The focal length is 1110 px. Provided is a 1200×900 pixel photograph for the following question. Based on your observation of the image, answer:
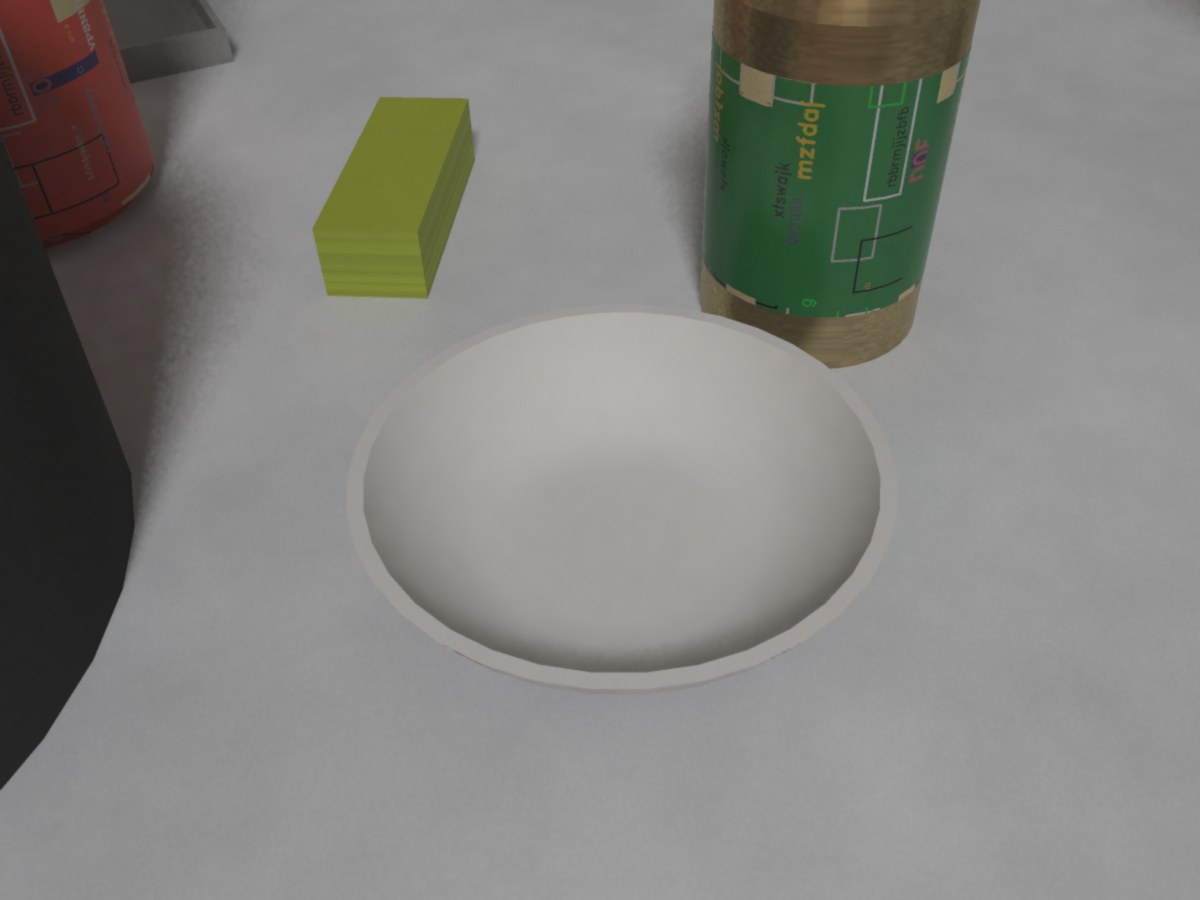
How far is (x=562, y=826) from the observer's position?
17.7cm

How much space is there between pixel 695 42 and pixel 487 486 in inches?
9.47

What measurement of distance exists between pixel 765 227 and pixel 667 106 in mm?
140

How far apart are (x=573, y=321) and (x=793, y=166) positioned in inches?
2.20

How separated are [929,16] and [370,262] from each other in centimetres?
14.4

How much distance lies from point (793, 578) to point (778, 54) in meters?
0.101

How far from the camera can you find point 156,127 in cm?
36.1

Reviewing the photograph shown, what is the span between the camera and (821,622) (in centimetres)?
17.5

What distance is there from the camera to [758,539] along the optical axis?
21.6 centimetres

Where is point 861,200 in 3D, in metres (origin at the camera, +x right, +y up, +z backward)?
(0.055, 0.052, -0.231)

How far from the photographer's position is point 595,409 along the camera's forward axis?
239 millimetres

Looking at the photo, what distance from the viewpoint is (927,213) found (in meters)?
0.244

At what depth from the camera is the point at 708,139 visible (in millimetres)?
249

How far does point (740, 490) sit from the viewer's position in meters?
0.226

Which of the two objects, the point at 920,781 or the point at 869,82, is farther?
the point at 869,82

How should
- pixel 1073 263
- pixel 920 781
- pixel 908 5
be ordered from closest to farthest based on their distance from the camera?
pixel 920 781 < pixel 908 5 < pixel 1073 263

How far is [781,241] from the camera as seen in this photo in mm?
241

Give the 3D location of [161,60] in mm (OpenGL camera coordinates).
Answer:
(-153, 136, -386)

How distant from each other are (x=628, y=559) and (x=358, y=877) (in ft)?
0.246

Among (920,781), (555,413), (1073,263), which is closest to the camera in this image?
(920,781)

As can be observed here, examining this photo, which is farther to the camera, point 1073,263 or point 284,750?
point 1073,263

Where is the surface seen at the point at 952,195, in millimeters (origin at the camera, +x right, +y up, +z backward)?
(101, 73, -319)
